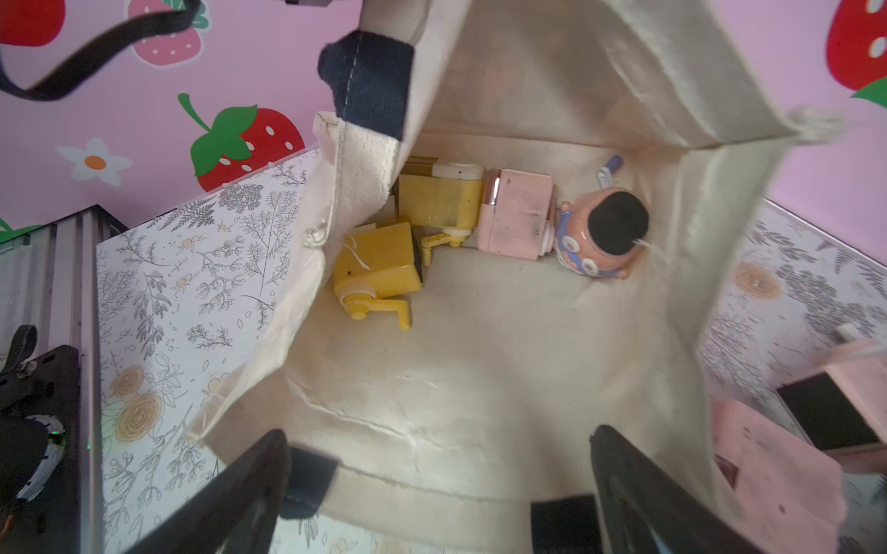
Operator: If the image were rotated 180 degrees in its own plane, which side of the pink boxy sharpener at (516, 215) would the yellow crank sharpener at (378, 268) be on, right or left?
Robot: Right.
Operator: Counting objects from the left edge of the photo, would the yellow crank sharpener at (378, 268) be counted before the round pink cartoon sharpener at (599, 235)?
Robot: Yes.
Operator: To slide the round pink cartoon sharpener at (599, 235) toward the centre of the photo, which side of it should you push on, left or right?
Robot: Right.
